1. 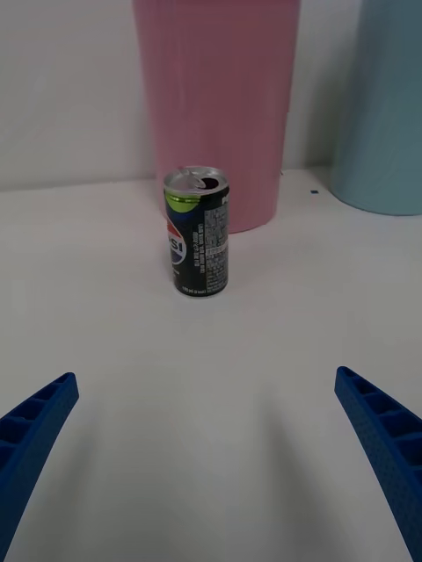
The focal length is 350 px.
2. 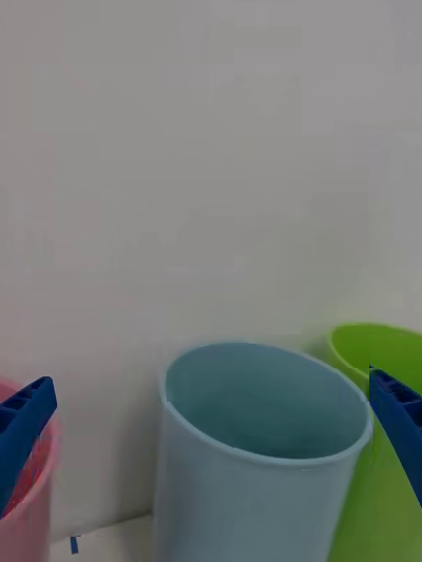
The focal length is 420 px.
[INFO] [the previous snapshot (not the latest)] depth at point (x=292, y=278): 33.5 centimetres.
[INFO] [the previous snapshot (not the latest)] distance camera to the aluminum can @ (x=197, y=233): 27.3 centimetres.
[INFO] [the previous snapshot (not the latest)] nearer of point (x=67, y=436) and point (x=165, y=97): Point (x=67, y=436).
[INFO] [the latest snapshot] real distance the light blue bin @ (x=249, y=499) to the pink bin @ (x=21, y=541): 13.2 centimetres.
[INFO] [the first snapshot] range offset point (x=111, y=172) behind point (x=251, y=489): 34.9 centimetres.
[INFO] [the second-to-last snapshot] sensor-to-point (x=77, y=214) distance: 46.2 centimetres.
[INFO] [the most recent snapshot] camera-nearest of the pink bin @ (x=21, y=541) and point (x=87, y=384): The pink bin @ (x=21, y=541).
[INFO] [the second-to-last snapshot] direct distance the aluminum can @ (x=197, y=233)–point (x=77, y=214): 25.9 centimetres.
